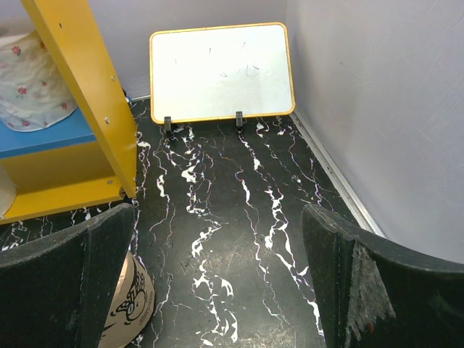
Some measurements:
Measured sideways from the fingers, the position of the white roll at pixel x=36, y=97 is 24.6 centimetres to the left.
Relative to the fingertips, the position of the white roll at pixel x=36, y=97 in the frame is higher.
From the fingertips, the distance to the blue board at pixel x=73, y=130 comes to 33.5 centimetres.
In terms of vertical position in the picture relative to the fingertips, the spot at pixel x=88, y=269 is further down.
